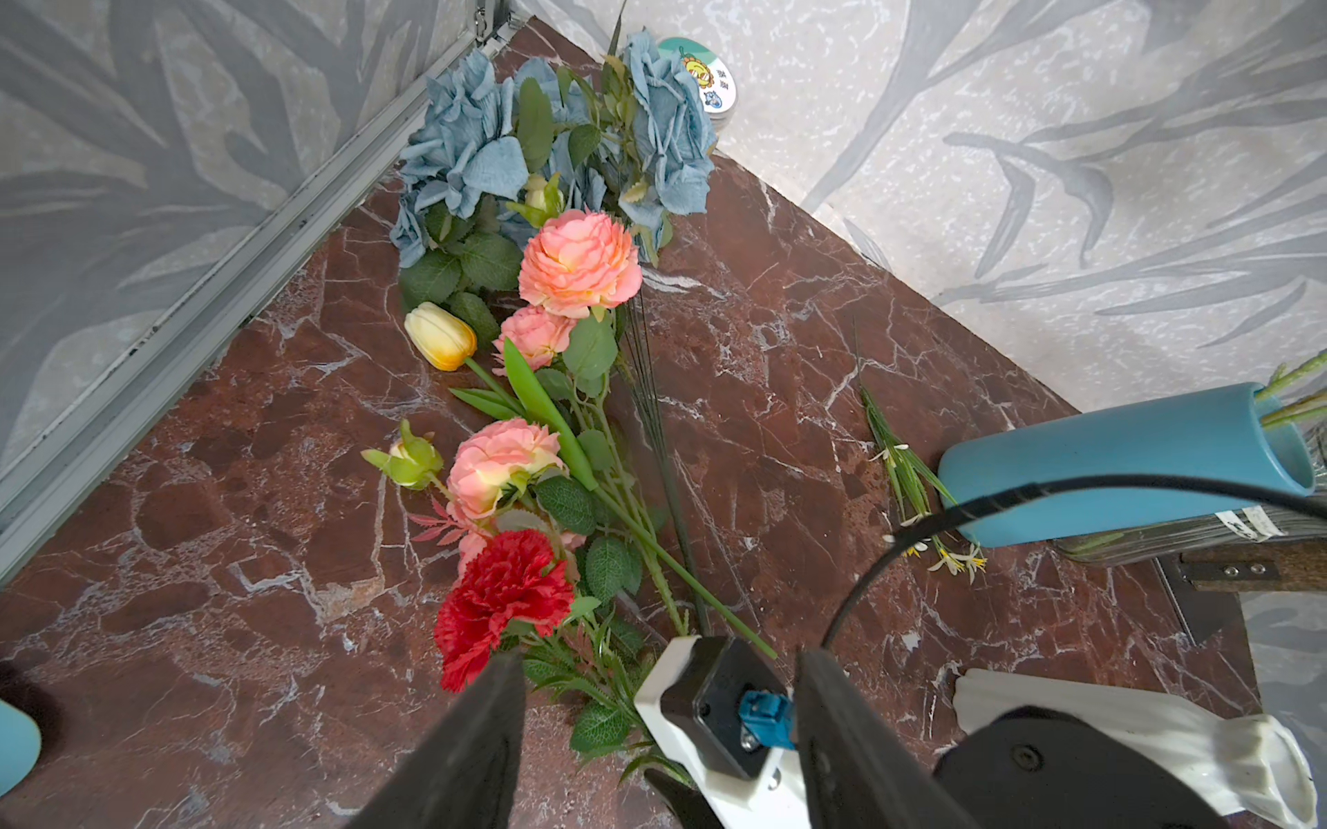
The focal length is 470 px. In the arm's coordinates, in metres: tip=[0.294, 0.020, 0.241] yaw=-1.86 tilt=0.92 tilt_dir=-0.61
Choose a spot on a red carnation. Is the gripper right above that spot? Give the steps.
Red carnation: pixel (504, 595)
Spot straight below the gripper: (540, 640)
Error right in the image ~ -0.019 m
Error up in the image ~ 0.019 m
Image right, in the arm's axes = (cos(yaw), sin(yaw)) = (cos(-1.86), sin(-1.86)) = (-0.285, -0.958)
Image up, in the arm's axes = (-sin(yaw), cos(yaw)) = (0.958, -0.285)
Move = error right * image right + error up * image up = -0.019 * (-0.285, -0.958) + 0.019 * (0.958, -0.285) = (0.024, 0.013) m
Target = tip + move = (0.294, 0.020) + (0.024, 0.013) = (0.318, 0.033) m
Distance to move = sqrt(0.024**2 + 0.013**2) = 0.027 m
Lined up (within 0.02 m)? 0.027 >= 0.02, so no
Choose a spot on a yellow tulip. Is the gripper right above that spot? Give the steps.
Yellow tulip: pixel (439, 336)
Spot straight below the gripper: (540, 640)
Error right in the image ~ -0.073 m
Error up in the image ~ 0.166 m
Image right, in the arm's axes = (cos(yaw), sin(yaw)) = (cos(-1.86), sin(-1.86)) = (-0.285, -0.958)
Image up, in the arm's axes = (-sin(yaw), cos(yaw)) = (0.958, -0.285)
Move = error right * image right + error up * image up = -0.073 * (-0.285, -0.958) + 0.166 * (0.958, -0.285) = (0.180, 0.023) m
Target = tip + move = (0.294, 0.020) + (0.180, 0.023) = (0.474, 0.043) m
Distance to move = sqrt(0.180**2 + 0.023**2) = 0.181 m
Lined up (within 0.02 m)? 0.181 >= 0.02, so no
